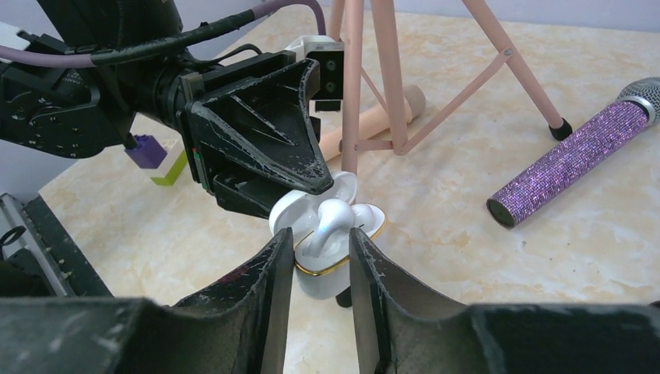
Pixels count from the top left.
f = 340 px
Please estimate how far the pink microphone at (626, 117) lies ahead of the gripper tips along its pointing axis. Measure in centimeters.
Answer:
19.4cm
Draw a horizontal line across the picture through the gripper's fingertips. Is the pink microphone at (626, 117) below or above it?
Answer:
Above
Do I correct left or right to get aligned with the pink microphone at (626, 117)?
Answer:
Right
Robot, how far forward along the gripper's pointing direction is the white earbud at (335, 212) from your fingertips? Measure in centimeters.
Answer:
0.8cm
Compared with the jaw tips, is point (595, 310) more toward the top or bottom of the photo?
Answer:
Bottom
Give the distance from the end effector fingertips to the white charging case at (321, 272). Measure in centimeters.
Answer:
1.6cm
